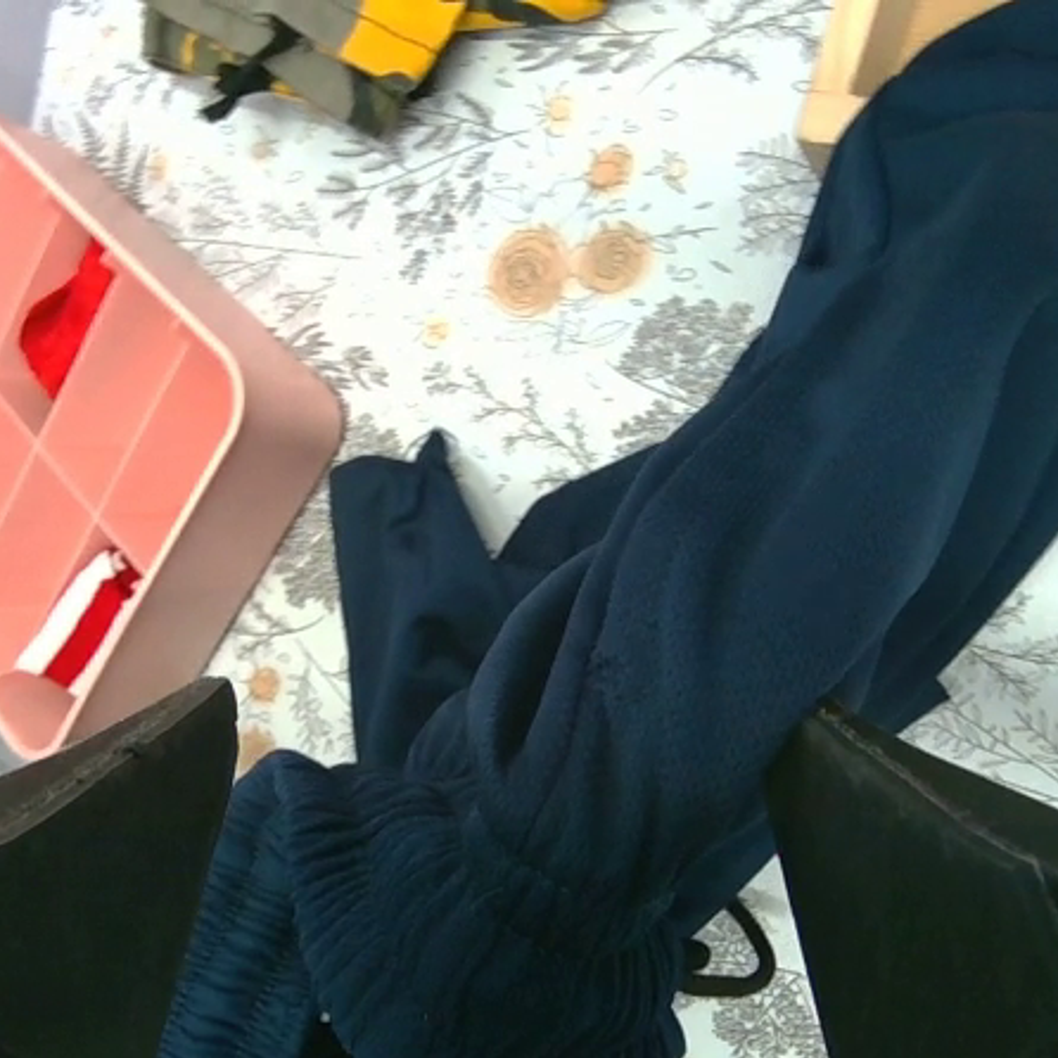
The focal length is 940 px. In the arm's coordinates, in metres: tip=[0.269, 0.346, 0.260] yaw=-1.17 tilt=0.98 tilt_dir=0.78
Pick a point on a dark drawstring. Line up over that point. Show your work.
Dark drawstring: pixel (753, 978)
Going straight down, the gripper lands at: (500, 698)
Offset right in the picture ≈ -0.022 m (measured parallel to the ground, though from here the point appears right of the landing spot)
Offset up in the picture ≈ -0.137 m
Picture right, in the arm's axes = (cos(yaw), sin(yaw)) = (cos(-1.17), sin(-1.17)) = (0.390, -0.921)
Picture up, in the arm's axes = (-sin(yaw), cos(yaw)) = (0.921, 0.390)
Move = offset right × picture right + offset up × picture up = -0.022 × (0.390, -0.921) + (-0.137) × (0.921, 0.390) = (-0.135, -0.033) m
Target = tip + move = (0.269, 0.346) + (-0.135, -0.033) = (0.134, 0.313) m
Length of the move = √((-0.135)² + (-0.033)²) = 0.139 m
Lined up already (within 0.02 m)? 0.139 ≥ 0.02, so no
